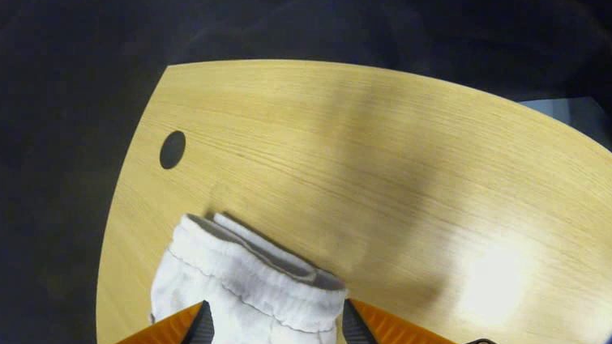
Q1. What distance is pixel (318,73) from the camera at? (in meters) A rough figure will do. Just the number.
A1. 0.25

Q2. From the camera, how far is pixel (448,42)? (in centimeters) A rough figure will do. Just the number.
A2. 53

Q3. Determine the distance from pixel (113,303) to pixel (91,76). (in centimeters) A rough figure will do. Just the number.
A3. 44

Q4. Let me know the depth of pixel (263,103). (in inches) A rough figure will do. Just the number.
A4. 11

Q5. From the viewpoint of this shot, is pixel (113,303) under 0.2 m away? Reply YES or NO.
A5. NO

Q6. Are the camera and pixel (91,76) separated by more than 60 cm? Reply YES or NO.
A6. NO

